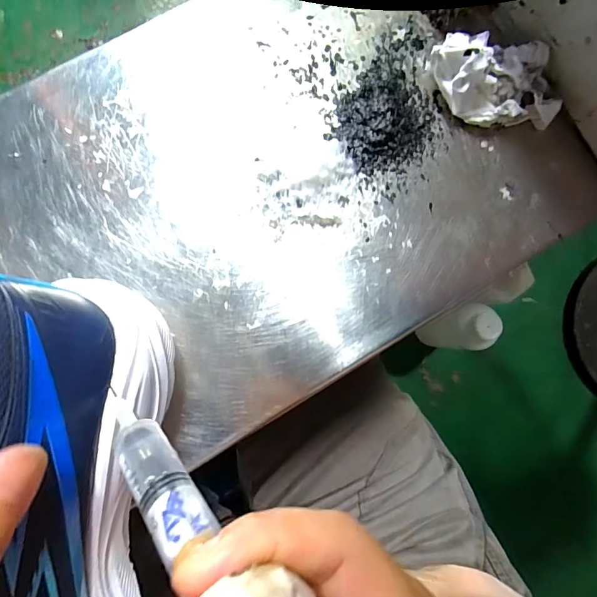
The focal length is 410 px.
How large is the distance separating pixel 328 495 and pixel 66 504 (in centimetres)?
27.7

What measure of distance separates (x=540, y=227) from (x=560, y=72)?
0.092m

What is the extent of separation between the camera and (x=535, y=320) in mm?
1036

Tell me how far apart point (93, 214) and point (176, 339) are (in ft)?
0.277

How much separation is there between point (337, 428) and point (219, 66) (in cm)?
32.0

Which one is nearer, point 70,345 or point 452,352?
point 70,345

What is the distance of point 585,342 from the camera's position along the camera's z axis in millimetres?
999

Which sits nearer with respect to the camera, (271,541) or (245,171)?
(271,541)

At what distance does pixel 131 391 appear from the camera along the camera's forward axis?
6.55 inches

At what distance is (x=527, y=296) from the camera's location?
103.8 cm

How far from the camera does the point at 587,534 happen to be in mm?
960

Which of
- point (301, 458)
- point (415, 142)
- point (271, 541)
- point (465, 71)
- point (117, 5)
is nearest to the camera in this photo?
point (271, 541)

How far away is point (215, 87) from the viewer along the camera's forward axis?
240 millimetres

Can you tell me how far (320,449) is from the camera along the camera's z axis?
39.2 cm

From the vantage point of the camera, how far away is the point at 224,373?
0.227 m

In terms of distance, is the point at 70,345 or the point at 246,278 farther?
the point at 246,278

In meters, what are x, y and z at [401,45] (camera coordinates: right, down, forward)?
(0.063, -0.156, 0.250)

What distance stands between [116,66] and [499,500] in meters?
1.164

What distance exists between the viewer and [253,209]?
0.234 meters

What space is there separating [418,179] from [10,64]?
27.0 cm

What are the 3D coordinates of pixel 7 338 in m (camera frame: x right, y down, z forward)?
(-0.093, 0.013, 0.130)

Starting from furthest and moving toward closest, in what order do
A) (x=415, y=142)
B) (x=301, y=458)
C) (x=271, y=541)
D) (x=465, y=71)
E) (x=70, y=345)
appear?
(x=301, y=458), (x=415, y=142), (x=465, y=71), (x=70, y=345), (x=271, y=541)

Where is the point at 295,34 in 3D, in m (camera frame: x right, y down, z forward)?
(-0.002, -0.159, 0.245)
